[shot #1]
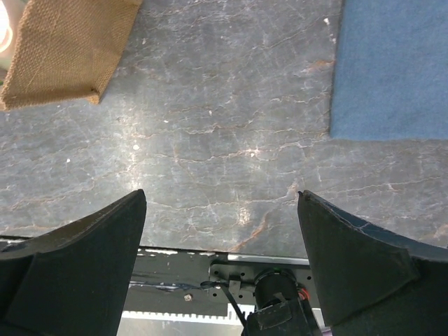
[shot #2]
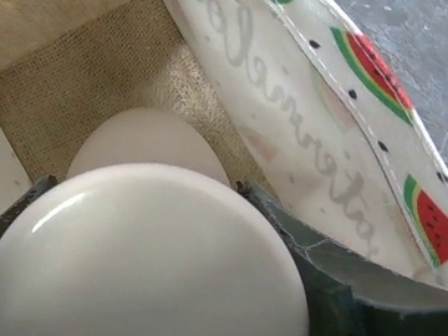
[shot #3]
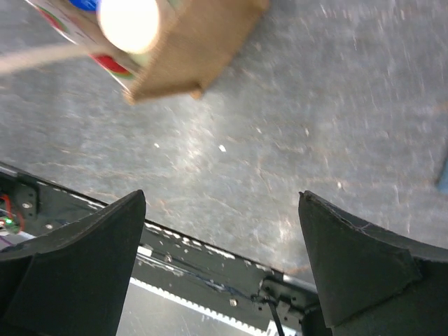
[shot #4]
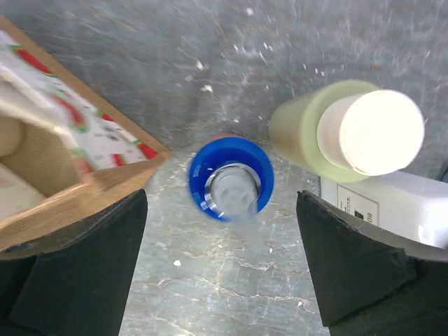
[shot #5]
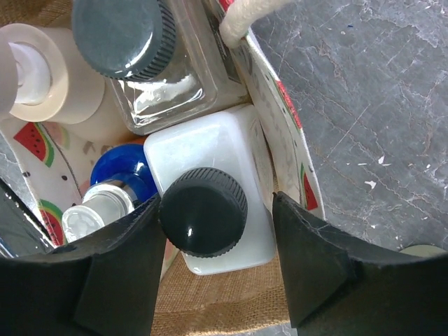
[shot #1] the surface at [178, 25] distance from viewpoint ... 33 cm
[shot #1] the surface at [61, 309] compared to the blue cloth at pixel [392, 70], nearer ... The surface at [61, 309]
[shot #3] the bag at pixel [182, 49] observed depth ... 23 cm
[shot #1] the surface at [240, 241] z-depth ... 41 cm
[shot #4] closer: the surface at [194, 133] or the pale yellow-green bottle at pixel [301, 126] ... The pale yellow-green bottle at pixel [301, 126]
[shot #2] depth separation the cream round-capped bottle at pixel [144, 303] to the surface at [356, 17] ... 21 cm
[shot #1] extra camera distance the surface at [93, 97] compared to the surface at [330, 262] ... 24 cm
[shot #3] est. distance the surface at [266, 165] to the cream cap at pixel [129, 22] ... 23 cm
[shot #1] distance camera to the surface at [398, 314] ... 7 cm
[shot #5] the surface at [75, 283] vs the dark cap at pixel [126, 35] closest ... The surface at [75, 283]
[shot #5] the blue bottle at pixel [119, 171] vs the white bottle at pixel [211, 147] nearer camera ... The white bottle
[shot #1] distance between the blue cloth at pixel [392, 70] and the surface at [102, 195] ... 41 cm
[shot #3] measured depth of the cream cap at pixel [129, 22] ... 19 cm
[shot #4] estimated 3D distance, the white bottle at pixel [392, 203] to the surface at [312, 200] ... 8 cm
